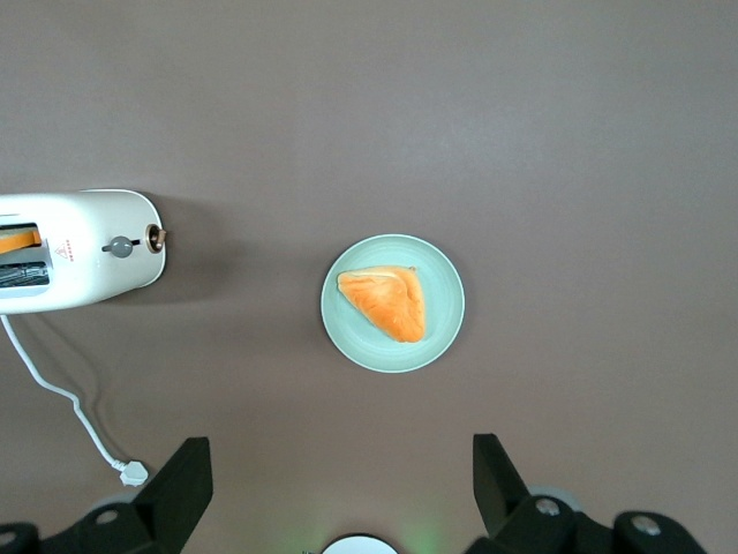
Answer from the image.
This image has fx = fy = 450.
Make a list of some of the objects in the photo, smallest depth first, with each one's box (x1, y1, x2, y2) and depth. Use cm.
- bread slice: [0, 225, 42, 254]; 45.7 cm
- white toaster: [0, 189, 166, 314]; 47.0 cm
- bread slice: [338, 265, 426, 343]; 59.1 cm
- light green plate: [321, 234, 465, 373]; 63.4 cm

